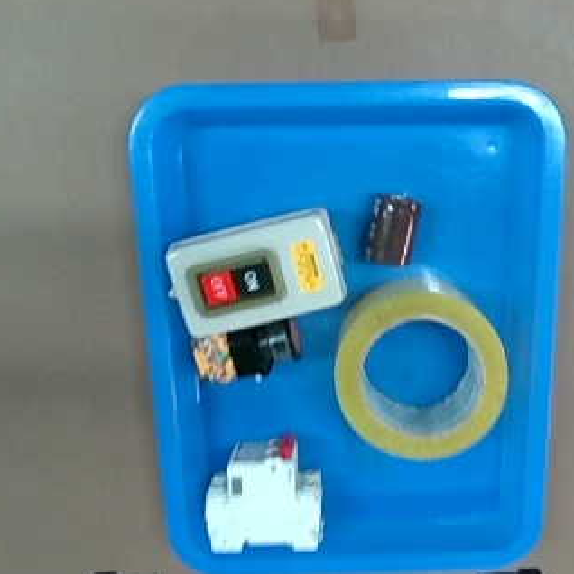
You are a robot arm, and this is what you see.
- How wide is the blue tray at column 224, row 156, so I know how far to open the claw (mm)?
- 263 mm
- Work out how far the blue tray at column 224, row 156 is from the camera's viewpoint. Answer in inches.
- 17.6 in
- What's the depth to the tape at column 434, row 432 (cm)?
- 46.3 cm
